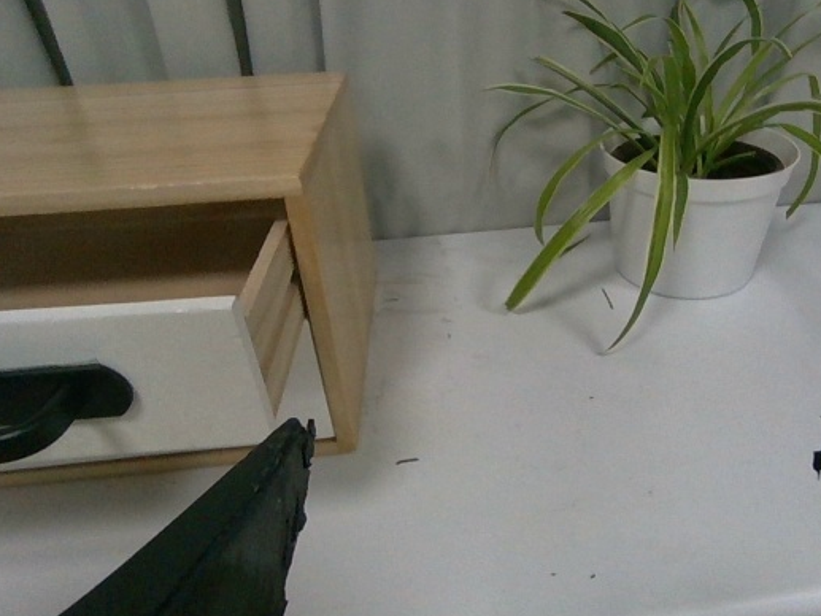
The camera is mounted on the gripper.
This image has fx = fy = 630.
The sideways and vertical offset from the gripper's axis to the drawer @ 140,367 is 16 cm left and 10 cm down.
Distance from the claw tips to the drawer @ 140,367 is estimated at 23 cm.
